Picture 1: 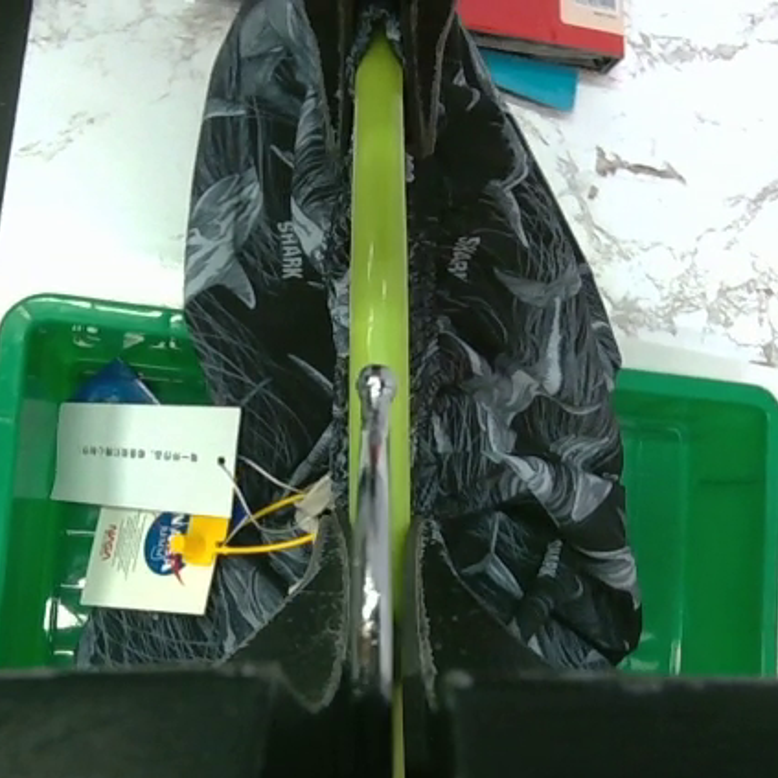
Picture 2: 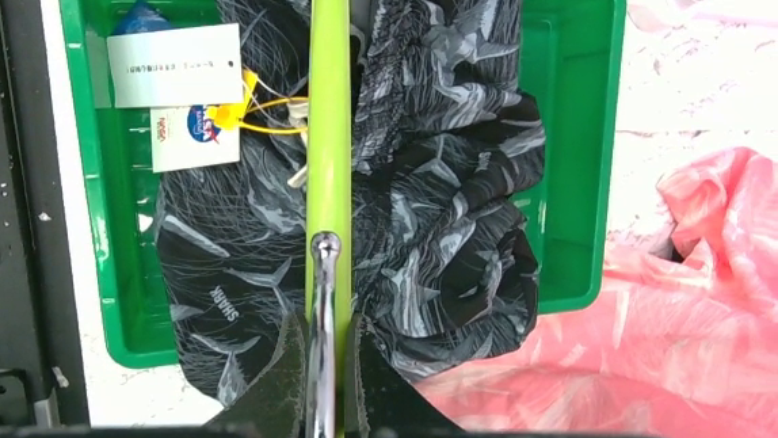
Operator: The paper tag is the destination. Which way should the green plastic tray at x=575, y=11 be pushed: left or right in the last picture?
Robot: left
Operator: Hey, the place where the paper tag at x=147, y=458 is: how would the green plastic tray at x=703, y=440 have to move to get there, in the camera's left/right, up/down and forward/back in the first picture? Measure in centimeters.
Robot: left: 28.3 cm, down: 0.8 cm, back: 10.3 cm
